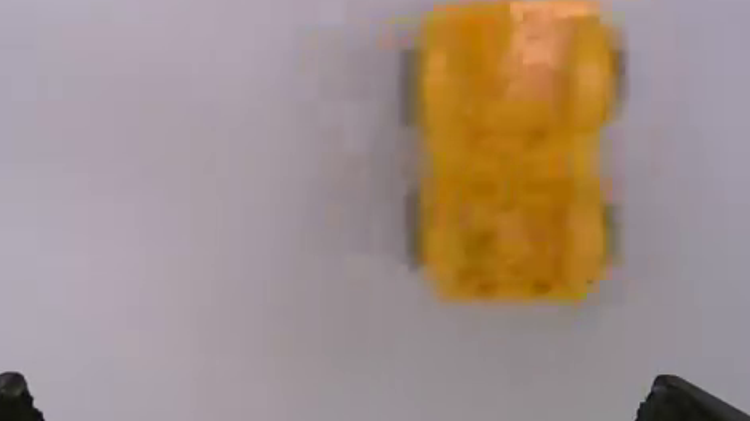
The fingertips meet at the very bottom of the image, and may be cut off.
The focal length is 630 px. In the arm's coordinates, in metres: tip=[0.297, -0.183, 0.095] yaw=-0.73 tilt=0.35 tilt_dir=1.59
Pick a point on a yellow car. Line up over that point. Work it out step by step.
Yellow car: at (514, 149)
Where the gripper would land: (420, 212)
Offset right in the picture: about 0.029 m
Offset up in the picture: about 0.026 m
Picture right, in the arm's axes = (cos(yaw), sin(yaw)) = (cos(-0.73), sin(-0.73)) = (0.745, -0.667)
Picture up, in the arm's axes = (-sin(yaw), cos(yaw)) = (0.667, 0.745)
Move = offset right * picture right + offset up * picture up = 0.029 * (0.745, -0.667) + 0.026 * (0.667, 0.745) = (0.039, 0.000) m
New position = tip + move = (0.297, -0.183) + (0.039, 0.000) = (0.336, -0.183) m
Length of the move = sqrt(0.039^2 + 0.000^2) = 0.039 m
Already lined up (within 0.02 m)? 0.039 >= 0.02, so no
